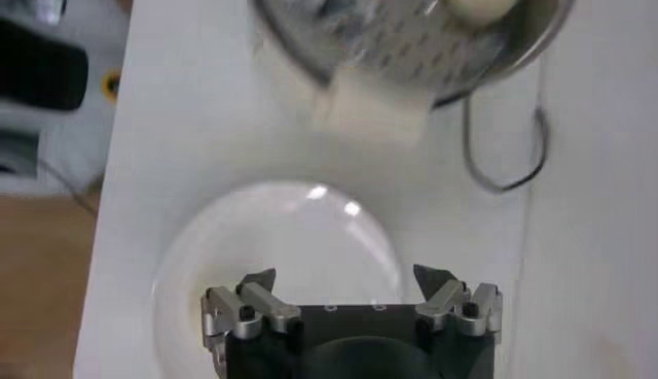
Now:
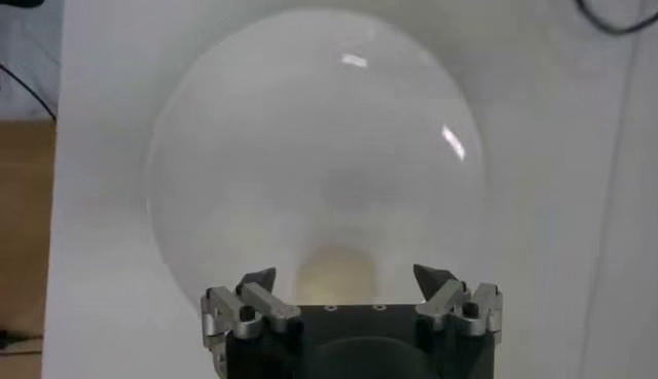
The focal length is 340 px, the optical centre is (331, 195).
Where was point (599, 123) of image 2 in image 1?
[505, 243]
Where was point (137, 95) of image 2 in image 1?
[146, 238]
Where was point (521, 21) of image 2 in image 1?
[437, 170]
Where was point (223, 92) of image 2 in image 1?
[207, 236]
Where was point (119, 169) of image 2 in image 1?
[130, 290]
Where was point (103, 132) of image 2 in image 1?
[121, 264]
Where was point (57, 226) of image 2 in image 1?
[82, 332]
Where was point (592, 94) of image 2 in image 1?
[498, 221]
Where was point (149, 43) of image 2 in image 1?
[157, 202]
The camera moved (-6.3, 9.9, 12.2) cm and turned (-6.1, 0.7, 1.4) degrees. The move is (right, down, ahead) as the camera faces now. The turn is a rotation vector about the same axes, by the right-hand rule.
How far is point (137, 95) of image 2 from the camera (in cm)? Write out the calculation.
Match in image 1: (146, 238)
Lens distortion: small
Without the rotation = (146, 238) rotated by (6.1, -0.7, -1.4) degrees = (143, 206)
Shift in y = 206 - 95 = 111 px
Pixels from centre = 206 - 195 = 11 px
Depth = (focal length × move down - pixels from centre × move ahead) / shift = (340 × 9.9 - 11 × 12.2) / 111 = (3366 - 134.2) / 111 = 3231.8 / 111 = 29.1 cm
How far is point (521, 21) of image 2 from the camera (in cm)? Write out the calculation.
Match in image 1: (437, 170)
Lens distortion: small
Without the rotation = (437, 170) rotated by (6.1, -0.7, -1.4) degrees = (433, 131)
Shift in y = 131 - 21 = 110 px
Pixels from centre = 131 - 195 = -64 px
Depth = (focal length × move down - pixels from centre × move ahead) / shift = (340 × 9.9 - (-64) × 12.2) / 110 = (3366 - (-780.8)) / 110 = 4146.8 / 110 = 37.7 cm
